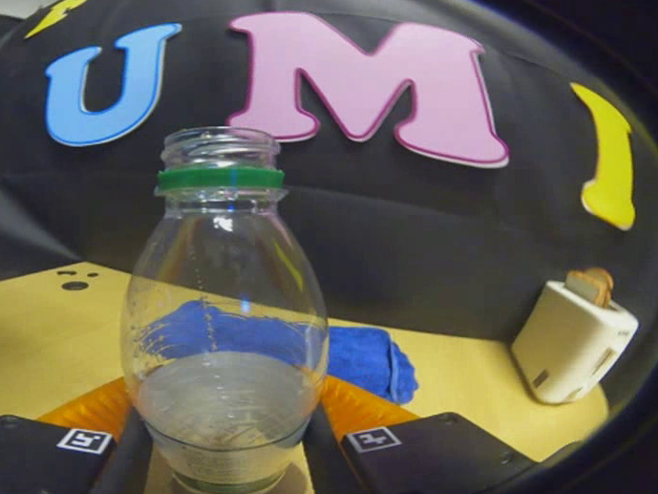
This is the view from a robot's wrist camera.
What's the camera's distance to the spot at pixel (242, 81)?
~34.2 centimeters.
how far away is the spot at pixel (159, 284) from the spot at pixel (297, 148)
~36.0 centimeters.
The spot at pixel (274, 110) vs the spot at pixel (159, 284), which is nearer the lens?
The spot at pixel (159, 284).
Find the depth of the spot at pixel (465, 305).
~45.8 centimeters.
